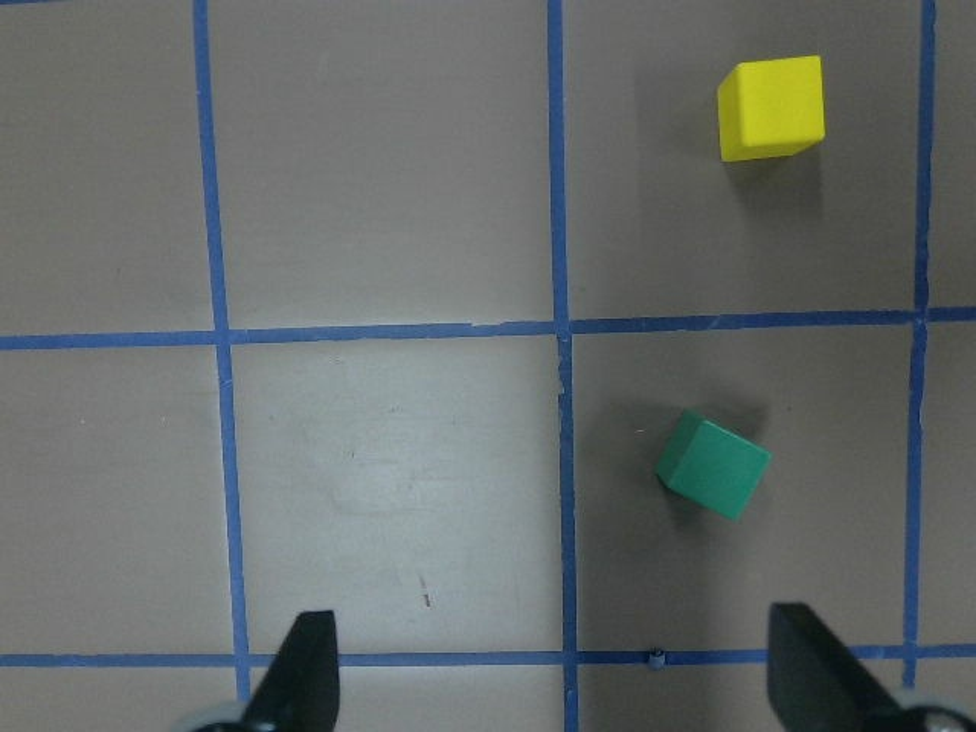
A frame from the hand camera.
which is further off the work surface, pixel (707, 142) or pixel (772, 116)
pixel (772, 116)
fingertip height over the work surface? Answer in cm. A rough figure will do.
34 centimetres
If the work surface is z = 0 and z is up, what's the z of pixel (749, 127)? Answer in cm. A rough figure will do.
5 centimetres
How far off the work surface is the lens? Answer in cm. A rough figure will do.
49 centimetres
